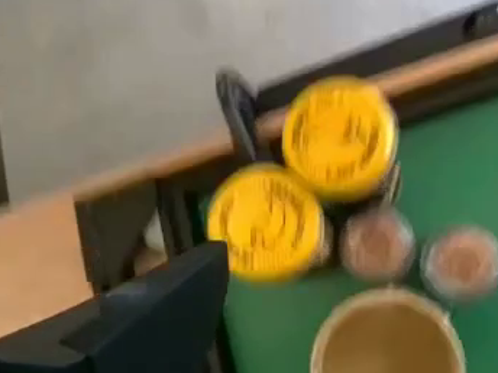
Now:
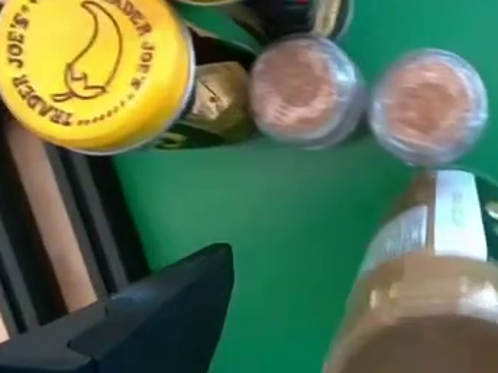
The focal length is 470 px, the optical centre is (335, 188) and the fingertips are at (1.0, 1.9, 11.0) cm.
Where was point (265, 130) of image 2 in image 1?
[351, 270]
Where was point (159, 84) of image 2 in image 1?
[305, 245]
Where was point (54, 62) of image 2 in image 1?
[245, 228]
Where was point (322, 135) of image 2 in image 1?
[390, 275]
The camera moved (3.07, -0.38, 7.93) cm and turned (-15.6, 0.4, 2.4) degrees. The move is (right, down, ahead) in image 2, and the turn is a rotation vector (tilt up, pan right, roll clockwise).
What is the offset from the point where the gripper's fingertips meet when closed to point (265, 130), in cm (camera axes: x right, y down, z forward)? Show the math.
Same point in image 1: (351, 270)
Lens distortion: small
Without the rotation = (351, 270) rotated by (15.6, -0.4, -2.4) degrees = (348, 140)
Disparity in x = 348 − 265 = 83 px
Pixels from centre = 348 − 335 = 13 px
Depth = (focal length × move right − pixels from centre × move ahead) / disparity = (470 × 3.07 − 13 × 7.93) / 83 = (1442.9 − 103.09) / 83 = 1339.81 / 83 = 16.1 cm
Right of the camera = (x − centre x) × depth / focal length = (265 − 335) × 16.1 / 470 = -2.4 cm
Down from the camera = (y − centre y) × depth / focal length = (130 − 188) × 16.1 / 470 = -2.0 cm
From the fingertips = (right, down, depth) − fingertips = (-2.4, -2.0, 16.1) − (1.0, 1.9, 11.0) = (-3.4, -3.9, 5.1) cm
Between the fingers? no
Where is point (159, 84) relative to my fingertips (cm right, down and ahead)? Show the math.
Same point in image 1: (305, 245)
Lens distortion: small
Without the rotation = (305, 245) rotated by (15.6, -0.4, -2.4) degrees = (301, 118)
Disparity in x = 301 − 159 = 142 px
Pixels from centre = 301 − 335 = -34 px
Depth = (focal length × move right − pixels from centre × move ahead) / disparity = (470 × 3.07 − (-34) × 7.93) / 142 = (1442.9 − (-269.62)) / 142 = 1712.52 / 142 = 12.1 cm
Right of the camera = (x − centre x) × depth / focal length = (159 − 335) × 12.1 / 470 = -4.5 cm
Down from the camera = (y − centre y) × depth / focal length = (84 − 188) × 12.1 / 470 = -2.7 cm
From the fingertips = (right, down, depth) − fingertips = (-4.5, -2.7, 12.1) − (1.0, 1.9, 11.0) = (-5.5, -4.6, 1.1) cm
Between the fingers? no
